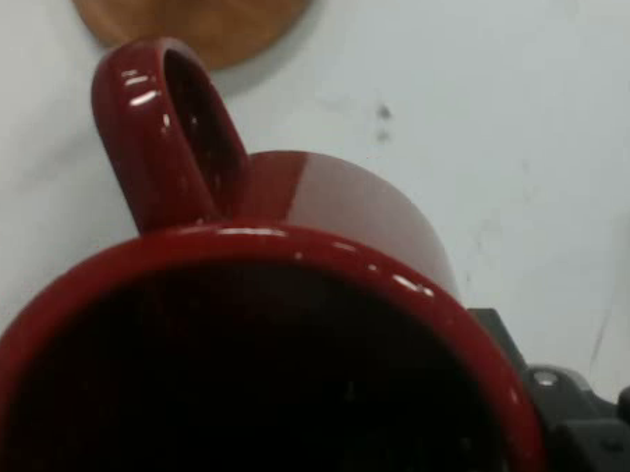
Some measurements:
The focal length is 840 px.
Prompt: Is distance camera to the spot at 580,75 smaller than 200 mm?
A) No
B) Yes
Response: A

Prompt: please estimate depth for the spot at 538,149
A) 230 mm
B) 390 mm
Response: B

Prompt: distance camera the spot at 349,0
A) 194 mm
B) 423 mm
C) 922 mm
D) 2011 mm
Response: B

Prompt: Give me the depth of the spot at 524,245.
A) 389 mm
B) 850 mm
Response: A

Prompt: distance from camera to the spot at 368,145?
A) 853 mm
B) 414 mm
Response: B

